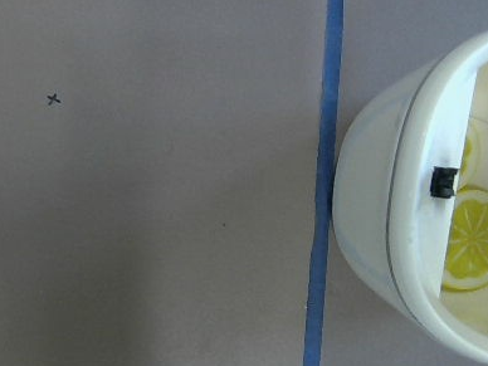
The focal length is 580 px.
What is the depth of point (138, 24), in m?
0.351
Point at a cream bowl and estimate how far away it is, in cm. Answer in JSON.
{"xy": [477, 227], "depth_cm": 34.6}
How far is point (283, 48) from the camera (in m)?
0.350
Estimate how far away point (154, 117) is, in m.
0.354
